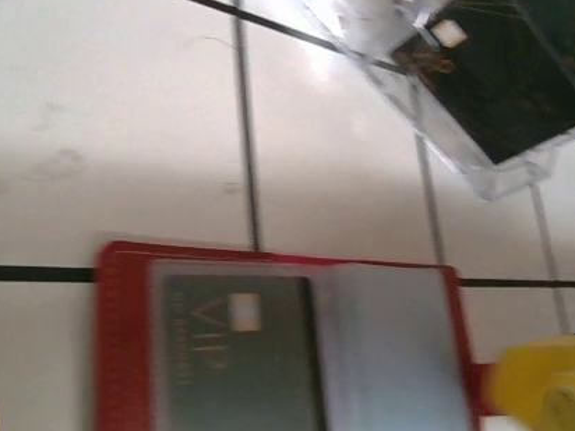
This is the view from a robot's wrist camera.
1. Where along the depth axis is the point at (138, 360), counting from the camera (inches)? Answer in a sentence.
Seen from the camera, the point at (138, 360) lies at a depth of 5.5 in.
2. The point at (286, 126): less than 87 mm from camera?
no
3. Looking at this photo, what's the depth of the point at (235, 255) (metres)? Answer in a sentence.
The z-distance from the camera to the point at (235, 255) is 0.175 m.
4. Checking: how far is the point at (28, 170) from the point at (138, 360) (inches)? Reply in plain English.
Straight-line distance, the point at (28, 170) to the point at (138, 360): 2.3 in.
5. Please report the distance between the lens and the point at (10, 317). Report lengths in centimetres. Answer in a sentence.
The camera sees the point at (10, 317) at a depth of 13.0 cm.
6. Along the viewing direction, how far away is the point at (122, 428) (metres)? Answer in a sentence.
Along the camera's viewing axis, the point at (122, 428) is 0.135 m out.
